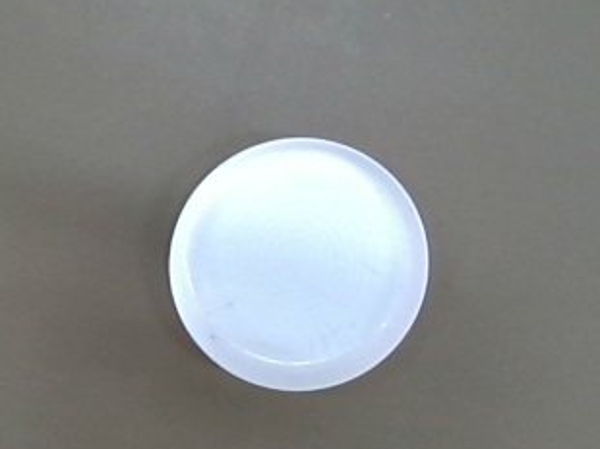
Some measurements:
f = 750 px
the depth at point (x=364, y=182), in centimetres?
About 54.2 centimetres
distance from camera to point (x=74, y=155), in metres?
About 0.529 metres
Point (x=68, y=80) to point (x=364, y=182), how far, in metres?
About 0.224 metres
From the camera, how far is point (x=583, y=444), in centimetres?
About 60.3 centimetres
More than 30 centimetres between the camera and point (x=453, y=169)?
Yep
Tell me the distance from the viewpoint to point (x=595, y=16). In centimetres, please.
About 54.9 centimetres
